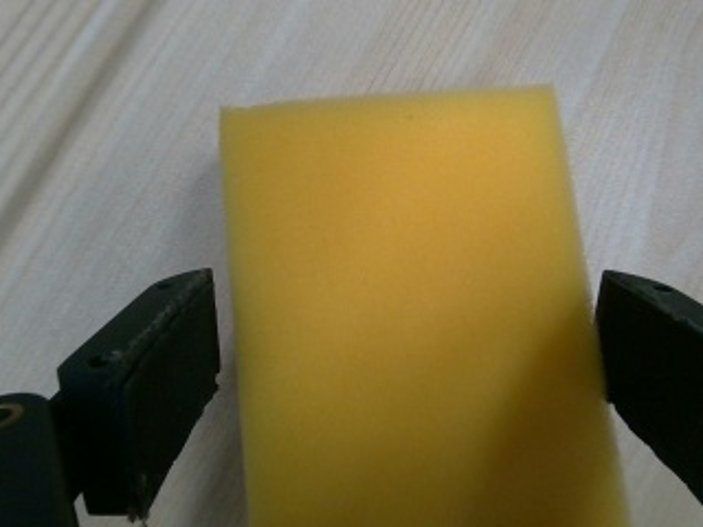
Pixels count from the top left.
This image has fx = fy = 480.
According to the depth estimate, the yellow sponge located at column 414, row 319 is 0.091 meters from the camera.
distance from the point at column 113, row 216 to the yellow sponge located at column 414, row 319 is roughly 0.080 meters
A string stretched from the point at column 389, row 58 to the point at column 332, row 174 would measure 0.054 meters.
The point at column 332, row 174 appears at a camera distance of 0.093 meters.
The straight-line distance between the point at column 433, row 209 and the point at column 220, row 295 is 0.058 meters.
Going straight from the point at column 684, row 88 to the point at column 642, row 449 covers 0.101 meters.
